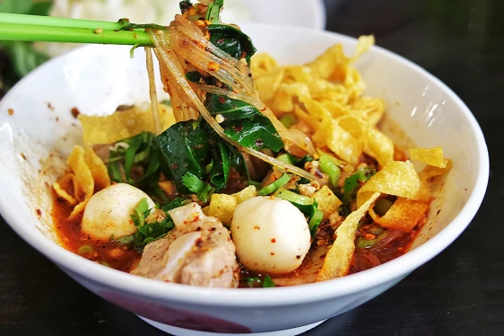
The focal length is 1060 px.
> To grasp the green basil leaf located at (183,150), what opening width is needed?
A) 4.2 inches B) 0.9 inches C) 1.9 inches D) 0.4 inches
B) 0.9 inches
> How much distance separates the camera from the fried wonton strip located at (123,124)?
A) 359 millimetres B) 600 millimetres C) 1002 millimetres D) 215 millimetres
A) 359 millimetres
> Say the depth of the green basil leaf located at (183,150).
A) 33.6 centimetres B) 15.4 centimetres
A) 33.6 centimetres
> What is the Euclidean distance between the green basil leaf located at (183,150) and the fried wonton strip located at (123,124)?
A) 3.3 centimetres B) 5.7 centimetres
A) 3.3 centimetres
